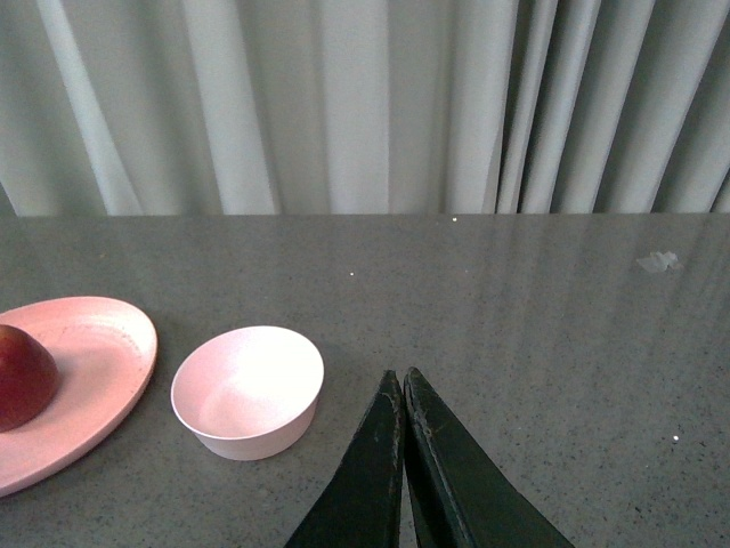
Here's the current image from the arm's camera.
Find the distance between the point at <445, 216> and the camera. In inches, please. Somewhere near 28.4 in.
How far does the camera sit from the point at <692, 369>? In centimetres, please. I'd say 42.7 cm.
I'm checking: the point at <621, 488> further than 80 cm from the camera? nope
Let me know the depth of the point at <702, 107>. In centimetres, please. The point at <702, 107> sits about 61.5 cm away.
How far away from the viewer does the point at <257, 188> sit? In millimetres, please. Maybe 708 mm.
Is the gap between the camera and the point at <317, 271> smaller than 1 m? yep
